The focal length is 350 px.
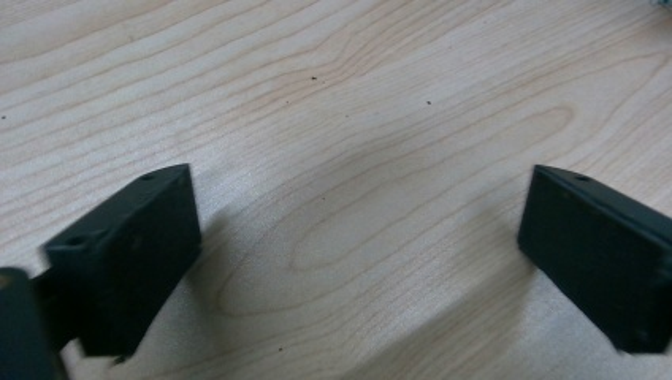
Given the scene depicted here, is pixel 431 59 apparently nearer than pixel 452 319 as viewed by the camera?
No

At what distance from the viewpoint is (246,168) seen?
0.11 metres

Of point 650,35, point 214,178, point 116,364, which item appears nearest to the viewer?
point 116,364

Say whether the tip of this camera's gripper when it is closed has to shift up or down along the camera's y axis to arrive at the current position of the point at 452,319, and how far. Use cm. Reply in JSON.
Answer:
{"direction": "down", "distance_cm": 3.2}

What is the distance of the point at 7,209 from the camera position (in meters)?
0.10

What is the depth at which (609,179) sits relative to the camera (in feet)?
0.35

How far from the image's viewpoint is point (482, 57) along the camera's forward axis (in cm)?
12.4

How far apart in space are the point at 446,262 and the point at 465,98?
0.06 meters

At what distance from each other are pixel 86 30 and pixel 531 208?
162 millimetres

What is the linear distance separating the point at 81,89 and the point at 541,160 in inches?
6.10

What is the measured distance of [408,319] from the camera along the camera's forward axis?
90 mm

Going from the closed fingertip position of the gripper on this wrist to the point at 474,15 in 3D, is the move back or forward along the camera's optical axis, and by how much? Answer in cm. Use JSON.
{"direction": "forward", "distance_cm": 2.1}

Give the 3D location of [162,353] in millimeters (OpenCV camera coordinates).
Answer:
(-44, 41, 86)

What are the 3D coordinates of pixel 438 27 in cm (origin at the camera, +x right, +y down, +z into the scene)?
(3.9, -6.2, 13.0)

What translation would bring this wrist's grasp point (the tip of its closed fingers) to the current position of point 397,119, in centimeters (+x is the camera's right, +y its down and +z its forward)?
(1.0, -2.5, 0.2)

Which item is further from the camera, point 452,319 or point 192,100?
point 192,100

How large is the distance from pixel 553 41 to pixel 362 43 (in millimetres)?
72

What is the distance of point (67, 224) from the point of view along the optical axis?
0.321 ft

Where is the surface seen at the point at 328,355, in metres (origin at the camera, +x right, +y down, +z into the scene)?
(-0.002, 0.042, 0.086)

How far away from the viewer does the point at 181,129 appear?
0.11 meters

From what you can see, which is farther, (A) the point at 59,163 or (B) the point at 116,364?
(A) the point at 59,163

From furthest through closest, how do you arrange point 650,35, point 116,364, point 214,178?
point 650,35 → point 214,178 → point 116,364

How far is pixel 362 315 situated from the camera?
0.296 feet

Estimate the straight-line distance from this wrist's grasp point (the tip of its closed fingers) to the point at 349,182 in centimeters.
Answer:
1.0

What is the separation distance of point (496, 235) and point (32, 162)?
143 millimetres

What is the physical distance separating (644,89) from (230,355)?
0.520 ft

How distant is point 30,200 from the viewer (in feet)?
0.33
